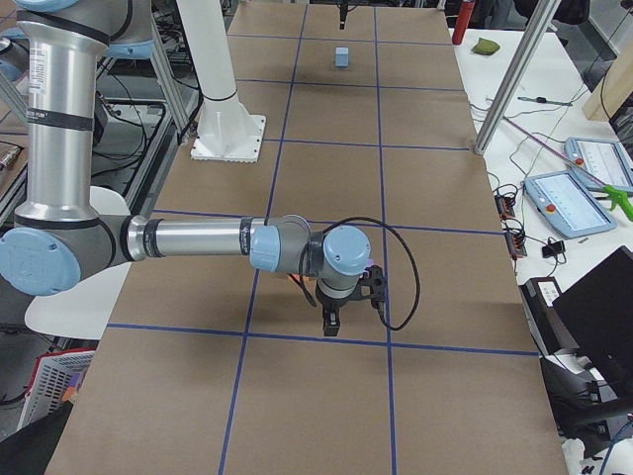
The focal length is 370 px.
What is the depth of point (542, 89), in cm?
187.0
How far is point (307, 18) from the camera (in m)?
2.068
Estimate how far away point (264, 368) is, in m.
0.968
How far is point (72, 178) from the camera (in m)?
0.581
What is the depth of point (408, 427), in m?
0.889
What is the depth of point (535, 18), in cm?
103.0
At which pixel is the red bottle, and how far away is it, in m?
(464, 16), 1.967 m
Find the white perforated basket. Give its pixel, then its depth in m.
(53, 371), 1.642 m
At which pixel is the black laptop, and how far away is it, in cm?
(596, 311), 86.7 cm
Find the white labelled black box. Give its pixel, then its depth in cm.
(539, 296), 113.3 cm
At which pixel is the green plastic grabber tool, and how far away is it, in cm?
(616, 195), 132.8 cm
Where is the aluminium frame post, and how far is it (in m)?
(518, 77), 1.150 m
